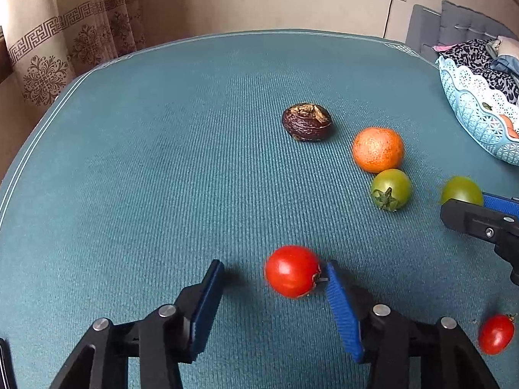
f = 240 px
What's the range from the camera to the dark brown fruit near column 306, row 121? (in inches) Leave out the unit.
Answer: 6.6
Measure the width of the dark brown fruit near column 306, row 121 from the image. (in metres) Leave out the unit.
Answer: 0.039
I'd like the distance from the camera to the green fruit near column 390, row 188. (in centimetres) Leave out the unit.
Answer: 13.1
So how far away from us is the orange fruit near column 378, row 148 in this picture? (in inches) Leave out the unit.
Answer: 5.6
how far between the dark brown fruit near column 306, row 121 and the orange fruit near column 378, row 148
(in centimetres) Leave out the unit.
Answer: 5.8
